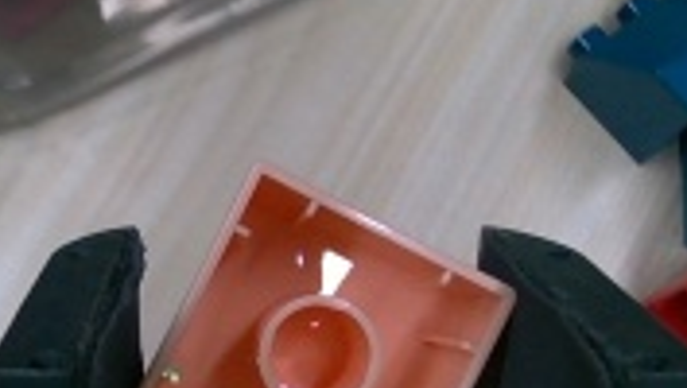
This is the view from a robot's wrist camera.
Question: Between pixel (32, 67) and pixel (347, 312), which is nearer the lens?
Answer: Pixel (347, 312).

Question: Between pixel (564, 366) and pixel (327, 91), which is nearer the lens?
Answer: Pixel (564, 366).

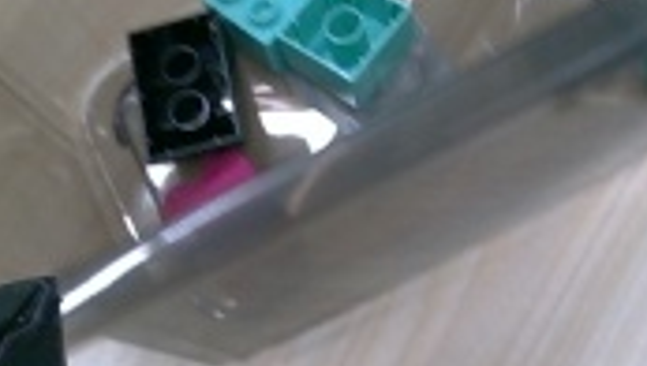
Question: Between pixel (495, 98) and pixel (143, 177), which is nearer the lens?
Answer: Pixel (495, 98).

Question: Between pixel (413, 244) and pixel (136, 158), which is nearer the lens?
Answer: Pixel (413, 244).

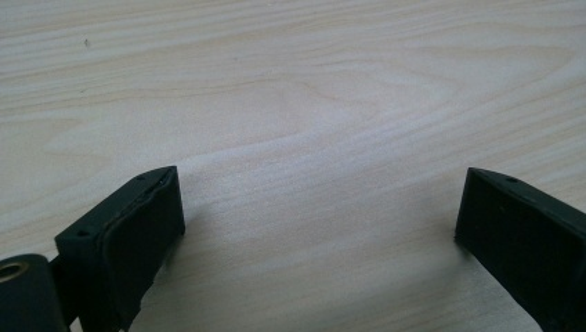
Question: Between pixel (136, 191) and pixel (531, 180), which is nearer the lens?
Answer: Pixel (136, 191).

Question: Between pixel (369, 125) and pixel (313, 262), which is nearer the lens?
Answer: Pixel (313, 262).

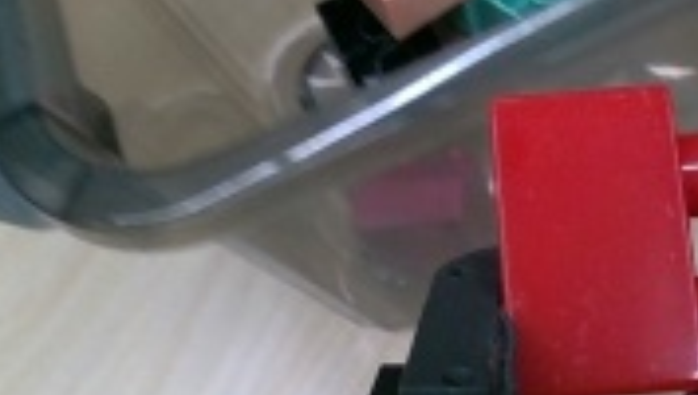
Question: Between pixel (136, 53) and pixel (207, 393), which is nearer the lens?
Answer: Pixel (136, 53).

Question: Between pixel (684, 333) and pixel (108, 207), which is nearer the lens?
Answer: Pixel (684, 333).

